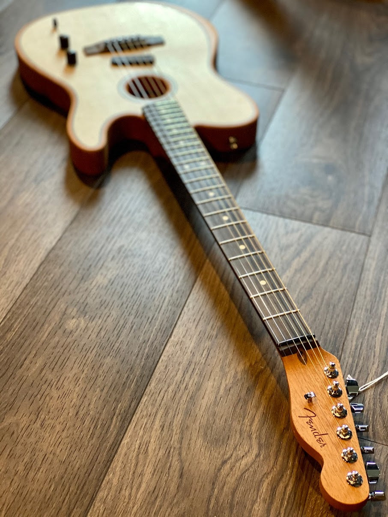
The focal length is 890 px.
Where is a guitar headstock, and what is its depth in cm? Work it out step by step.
Location: (328, 426)
Edge pixels: (303, 352), (356, 509)
Size in pixels = √((356 - 303)² + (509 - 352)²) = 166 px
True size ≈ 17.6 cm
Depth = focal length · true size / size in pixels = 890 · 17.6 / 166 = 94.4 cm
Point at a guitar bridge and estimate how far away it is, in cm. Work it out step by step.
Location: (122, 44)
Edge pixels: (83, 50), (163, 39)
Size in pixels = √((163 - 83)² + (50 - 39)²) = 81 px
True size ≈ 12.2 cm
Depth = focal length · true size / size in pixels = 890 · 12.2 / 81 = 134.0 cm
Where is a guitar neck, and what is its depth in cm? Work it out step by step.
Location: (228, 227)
Edge pixels: (158, 101), (298, 347)
Size in pixels = √((298 - 158)² + (347 - 101)²) = 283 px
True size ≈ 35.2 cm
Depth = focal length · true size / size in pixels = 890 · 35.2 / 283 = 110.7 cm
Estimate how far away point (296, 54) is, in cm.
144.4
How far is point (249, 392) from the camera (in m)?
1.016
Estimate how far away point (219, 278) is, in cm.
111.9
